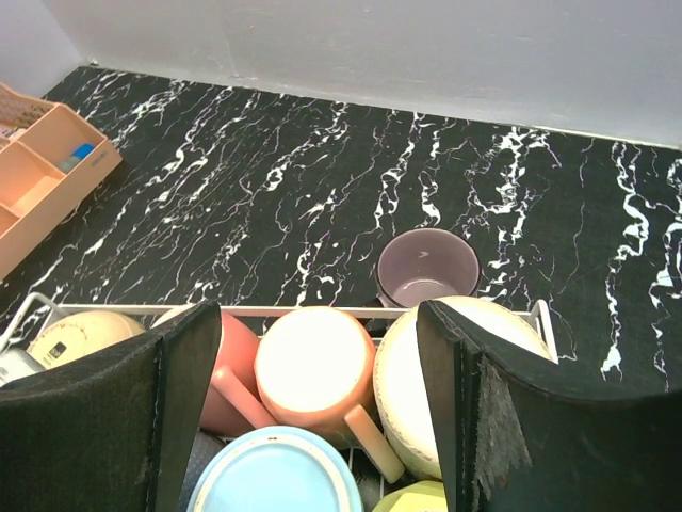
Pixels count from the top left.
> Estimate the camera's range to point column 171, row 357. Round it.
approximately 10 centimeters
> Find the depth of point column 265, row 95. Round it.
approximately 69 centimeters
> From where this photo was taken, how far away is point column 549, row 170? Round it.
approximately 51 centimeters
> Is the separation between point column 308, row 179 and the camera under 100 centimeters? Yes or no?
yes
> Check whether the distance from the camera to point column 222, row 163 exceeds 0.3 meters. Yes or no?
yes
